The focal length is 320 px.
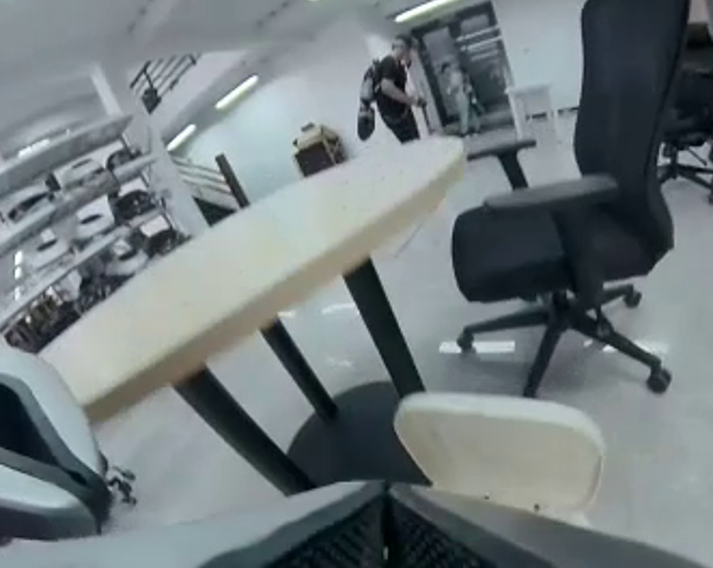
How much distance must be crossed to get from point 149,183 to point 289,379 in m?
2.28

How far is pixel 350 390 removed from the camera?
112.2 cm

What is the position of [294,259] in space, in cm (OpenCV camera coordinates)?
(-4.6, -1.8, 23.8)

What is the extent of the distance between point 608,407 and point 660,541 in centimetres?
34.9

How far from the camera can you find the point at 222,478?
100.7 cm

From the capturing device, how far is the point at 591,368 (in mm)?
758

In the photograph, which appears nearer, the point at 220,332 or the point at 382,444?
the point at 220,332

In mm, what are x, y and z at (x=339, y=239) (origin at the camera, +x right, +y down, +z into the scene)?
(-12, -32, 234)

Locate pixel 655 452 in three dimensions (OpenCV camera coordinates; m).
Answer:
(0.661, 0.358, 0.483)

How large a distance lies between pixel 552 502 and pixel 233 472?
1097mm

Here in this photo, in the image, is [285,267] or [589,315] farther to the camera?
[589,315]

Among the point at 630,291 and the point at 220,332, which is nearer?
the point at 220,332

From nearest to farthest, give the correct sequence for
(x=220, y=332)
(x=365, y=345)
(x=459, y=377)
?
(x=220, y=332) < (x=459, y=377) < (x=365, y=345)

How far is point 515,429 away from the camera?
7.23 inches

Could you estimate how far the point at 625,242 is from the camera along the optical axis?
52.0 centimetres

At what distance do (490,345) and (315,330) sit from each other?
0.91 meters

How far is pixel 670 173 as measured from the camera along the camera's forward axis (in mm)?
1342

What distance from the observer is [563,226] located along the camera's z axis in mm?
494

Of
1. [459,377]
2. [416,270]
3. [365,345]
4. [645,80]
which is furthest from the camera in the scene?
[416,270]

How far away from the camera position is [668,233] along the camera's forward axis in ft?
1.57

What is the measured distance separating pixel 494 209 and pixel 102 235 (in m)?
2.54

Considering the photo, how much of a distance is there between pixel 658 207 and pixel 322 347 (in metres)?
1.32

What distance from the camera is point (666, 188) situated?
56.98 inches
